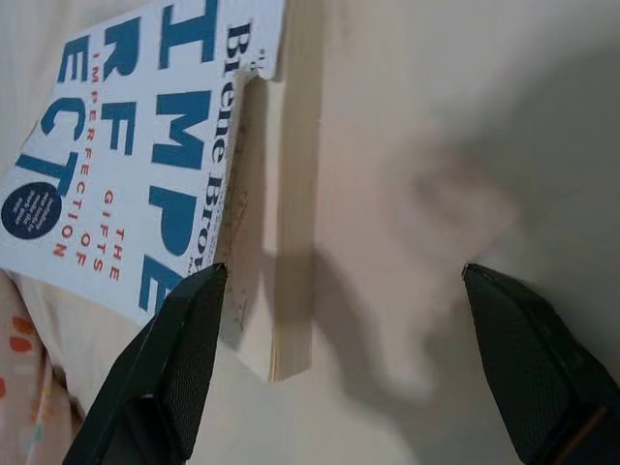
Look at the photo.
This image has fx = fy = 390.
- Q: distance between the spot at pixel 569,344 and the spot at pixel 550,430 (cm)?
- 1.6 cm
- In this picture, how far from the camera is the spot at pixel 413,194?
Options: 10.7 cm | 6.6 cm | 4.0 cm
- 10.7 cm
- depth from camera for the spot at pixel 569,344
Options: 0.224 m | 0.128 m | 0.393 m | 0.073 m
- 0.073 m
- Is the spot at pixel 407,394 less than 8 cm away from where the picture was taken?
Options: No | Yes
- No
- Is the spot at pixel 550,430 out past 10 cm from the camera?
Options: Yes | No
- No
